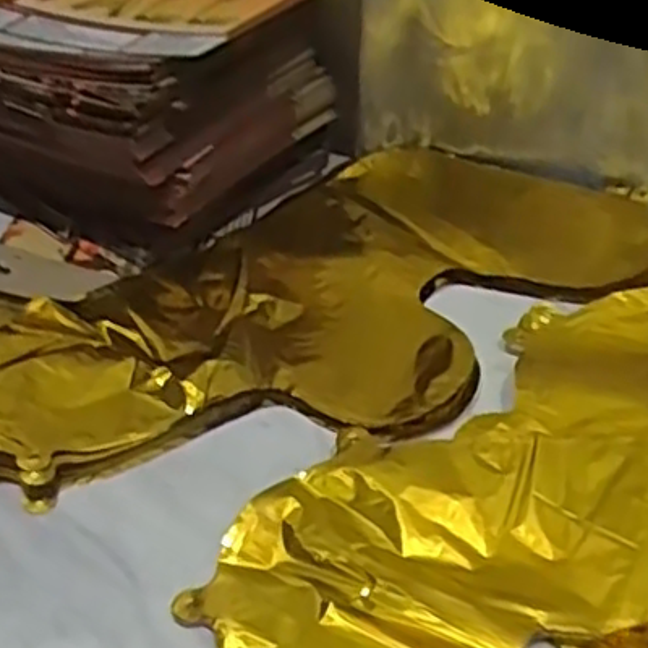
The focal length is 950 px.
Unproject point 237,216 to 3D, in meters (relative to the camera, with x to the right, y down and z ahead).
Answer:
(-0.056, -0.069, 0.617)

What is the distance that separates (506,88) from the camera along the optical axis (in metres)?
0.602

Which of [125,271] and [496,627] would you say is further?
[125,271]

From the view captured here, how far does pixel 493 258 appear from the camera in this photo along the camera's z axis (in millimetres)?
558

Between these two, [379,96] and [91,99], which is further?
[379,96]

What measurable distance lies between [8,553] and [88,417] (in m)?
0.077

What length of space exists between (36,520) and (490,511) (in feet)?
0.654

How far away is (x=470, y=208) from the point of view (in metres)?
0.661

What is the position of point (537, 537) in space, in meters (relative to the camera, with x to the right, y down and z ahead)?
(0.087, 0.087, 0.387)

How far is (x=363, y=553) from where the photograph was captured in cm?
38.7

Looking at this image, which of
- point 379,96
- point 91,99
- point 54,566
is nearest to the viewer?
point 54,566

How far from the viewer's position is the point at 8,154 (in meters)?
0.618

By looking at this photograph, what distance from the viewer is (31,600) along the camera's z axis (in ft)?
1.265

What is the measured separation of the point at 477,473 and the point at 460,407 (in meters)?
0.052

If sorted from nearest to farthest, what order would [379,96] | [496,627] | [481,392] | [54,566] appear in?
[496,627] → [54,566] → [481,392] → [379,96]

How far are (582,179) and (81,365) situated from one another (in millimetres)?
347

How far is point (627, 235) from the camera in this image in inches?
24.35

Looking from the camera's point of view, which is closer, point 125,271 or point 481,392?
point 481,392

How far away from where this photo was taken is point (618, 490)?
0.396 m

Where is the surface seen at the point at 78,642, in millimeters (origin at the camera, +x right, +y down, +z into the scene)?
(-97, 125, 369)

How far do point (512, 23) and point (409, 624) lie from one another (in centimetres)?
37.0

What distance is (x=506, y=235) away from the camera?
2.160 feet

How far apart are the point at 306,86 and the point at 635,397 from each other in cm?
30.5
